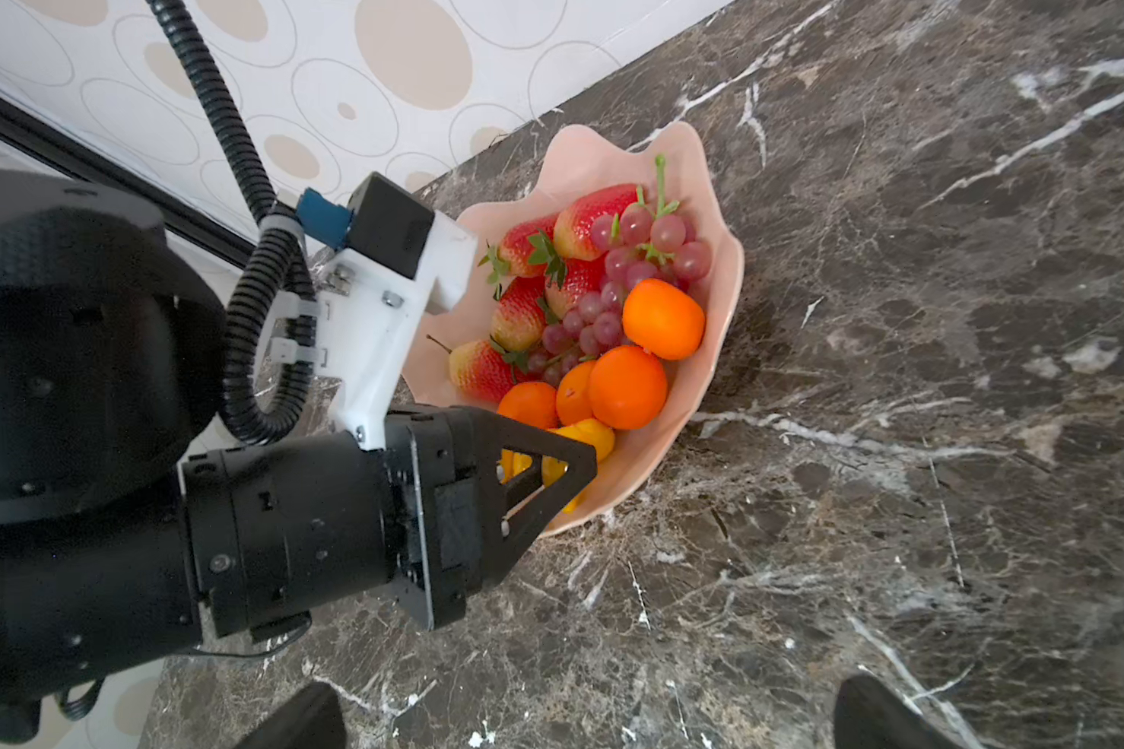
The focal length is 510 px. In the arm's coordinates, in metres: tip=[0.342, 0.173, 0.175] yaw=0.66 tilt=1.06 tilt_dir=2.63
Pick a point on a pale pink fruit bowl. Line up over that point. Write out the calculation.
Pale pink fruit bowl: at (584, 164)
Spot straight below the gripper: (812, 692)
Error right in the image ~ -0.070 m
Error up in the image ~ 0.288 m
Image right, in the arm's axes = (cos(yaw), sin(yaw)) = (cos(0.66), sin(0.66)) = (0.790, 0.613)
Image up, in the arm's axes = (-sin(yaw), cos(yaw)) = (-0.613, 0.790)
Move = error right * image right + error up * image up = -0.070 * (0.790, 0.613) + 0.288 * (-0.613, 0.790) = (-0.232, 0.185) m
Goal = tip + move = (0.342, 0.173) + (-0.232, 0.185) = (0.110, 0.358) m
Length of the move = sqrt((-0.232)**2 + 0.185**2) = 0.297 m
Lined up before the move (within 0.02 m)? 0.297 >= 0.02, so no
